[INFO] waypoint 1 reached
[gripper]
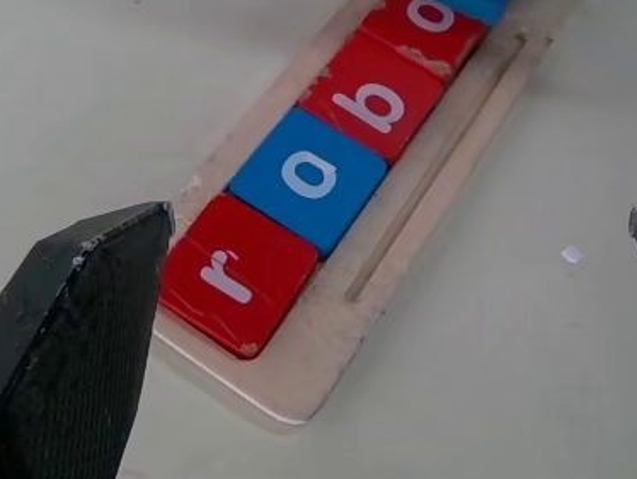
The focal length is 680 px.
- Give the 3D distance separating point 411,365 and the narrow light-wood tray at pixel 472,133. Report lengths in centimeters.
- 6.6 cm
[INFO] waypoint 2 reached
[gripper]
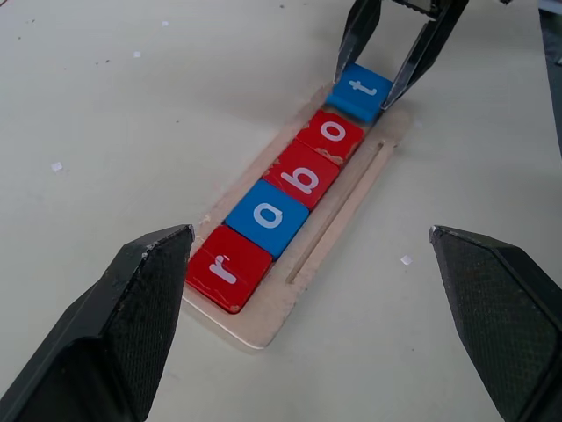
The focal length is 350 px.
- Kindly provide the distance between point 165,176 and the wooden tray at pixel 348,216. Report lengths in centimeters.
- 9.6 cm
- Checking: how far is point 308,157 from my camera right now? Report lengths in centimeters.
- 18.7 cm
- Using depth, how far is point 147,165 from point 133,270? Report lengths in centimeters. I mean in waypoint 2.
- 12.4 cm
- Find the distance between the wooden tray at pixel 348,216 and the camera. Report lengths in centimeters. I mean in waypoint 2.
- 17.5 cm
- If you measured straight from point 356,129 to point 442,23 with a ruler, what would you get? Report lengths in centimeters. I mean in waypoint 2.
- 7.2 cm
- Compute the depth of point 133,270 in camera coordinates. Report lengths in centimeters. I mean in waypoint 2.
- 6.9 cm
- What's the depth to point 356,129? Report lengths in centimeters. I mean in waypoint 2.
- 20.0 cm
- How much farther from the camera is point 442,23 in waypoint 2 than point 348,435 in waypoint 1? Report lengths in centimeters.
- 3.3 cm
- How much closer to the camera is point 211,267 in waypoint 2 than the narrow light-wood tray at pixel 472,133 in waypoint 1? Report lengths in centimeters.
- 2.7 cm
